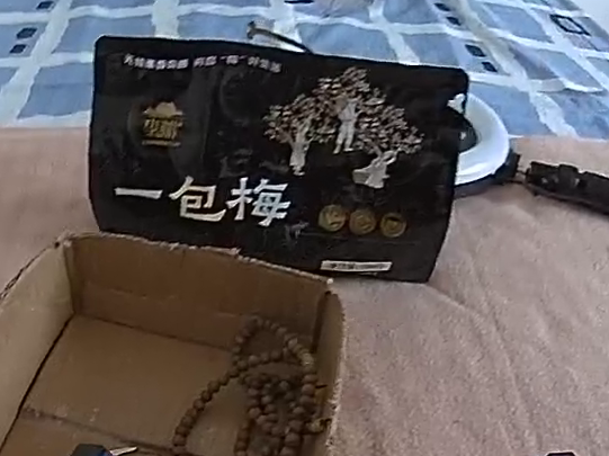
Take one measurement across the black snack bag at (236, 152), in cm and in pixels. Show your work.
True span ~ 23.5 cm
Edge pixels: (90, 134), (454, 179)
Span in the image = sqrt((454 - 90)**2 + (179 - 134)**2) = 367 px
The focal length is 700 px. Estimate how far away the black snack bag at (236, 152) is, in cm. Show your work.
Depth = focal length * true span / span in the image = 700 * 23.5 / 367 = 44.8 cm
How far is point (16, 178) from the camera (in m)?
0.514
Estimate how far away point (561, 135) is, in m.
0.722
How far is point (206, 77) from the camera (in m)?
0.411
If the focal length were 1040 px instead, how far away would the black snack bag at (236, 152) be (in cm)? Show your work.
Depth = focal length * true span / span in the image = 1040 * 23.5 / 367 = 66.6 cm
